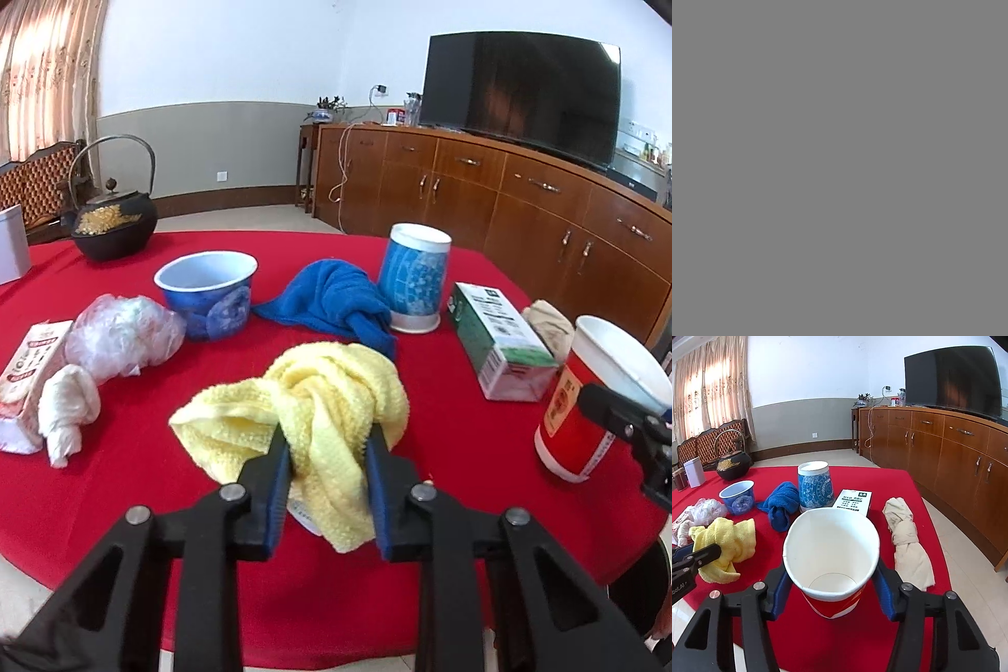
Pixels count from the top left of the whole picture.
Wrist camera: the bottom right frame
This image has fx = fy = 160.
Quick one: depth of the point at (738, 436) (m)?
The point at (738, 436) is at a depth of 1.97 m.
depth of the beige rag at (905, 537)
Answer in m.
The camera sees the beige rag at (905, 537) at a depth of 0.18 m.
How much farther from the camera is the point at (774, 458) than the point at (935, 466) (m)?
The depth of the point at (774, 458) exceeds that of the point at (935, 466) by 1.49 m.
